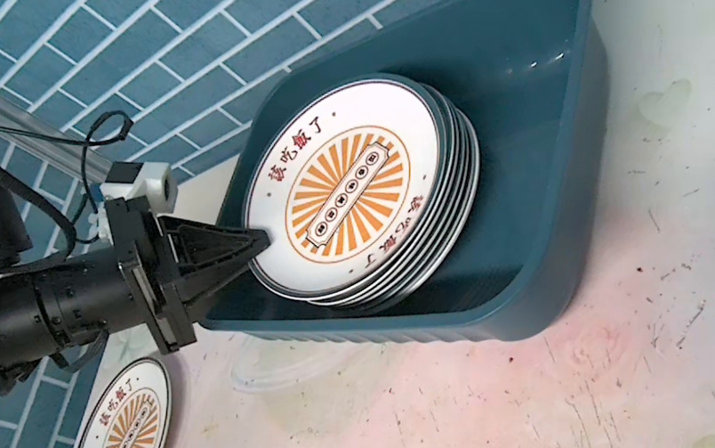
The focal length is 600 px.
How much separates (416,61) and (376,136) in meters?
0.09

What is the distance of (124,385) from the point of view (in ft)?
2.34

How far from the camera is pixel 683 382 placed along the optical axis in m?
0.29

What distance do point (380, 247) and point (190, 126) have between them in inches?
18.80

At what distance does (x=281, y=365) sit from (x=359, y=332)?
168 millimetres

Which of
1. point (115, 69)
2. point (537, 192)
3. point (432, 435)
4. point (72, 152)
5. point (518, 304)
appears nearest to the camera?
point (518, 304)

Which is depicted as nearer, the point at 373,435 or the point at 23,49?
the point at 373,435

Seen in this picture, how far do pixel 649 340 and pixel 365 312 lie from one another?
0.662ft

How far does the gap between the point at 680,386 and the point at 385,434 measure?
8.09 inches

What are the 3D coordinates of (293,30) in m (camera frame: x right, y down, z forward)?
(-0.059, -0.178, 0.653)

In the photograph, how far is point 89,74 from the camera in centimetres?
77.5

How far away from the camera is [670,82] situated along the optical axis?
1.274 ft

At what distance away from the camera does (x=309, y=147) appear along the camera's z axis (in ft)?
1.69

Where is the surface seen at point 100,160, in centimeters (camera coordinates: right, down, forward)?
(-35.3, -7.4, 91.3)

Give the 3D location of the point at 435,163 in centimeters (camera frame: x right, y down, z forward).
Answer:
(5.7, -3.6, 42.2)

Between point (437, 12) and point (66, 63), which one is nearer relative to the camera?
point (437, 12)

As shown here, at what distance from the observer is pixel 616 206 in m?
0.37

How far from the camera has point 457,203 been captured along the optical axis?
42.5cm

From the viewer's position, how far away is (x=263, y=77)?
719 millimetres

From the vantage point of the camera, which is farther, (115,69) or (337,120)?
(115,69)

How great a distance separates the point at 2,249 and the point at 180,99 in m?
0.40

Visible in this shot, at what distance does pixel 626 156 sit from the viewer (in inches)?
15.14

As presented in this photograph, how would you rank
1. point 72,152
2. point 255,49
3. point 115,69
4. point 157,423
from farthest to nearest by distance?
point 72,152, point 115,69, point 255,49, point 157,423
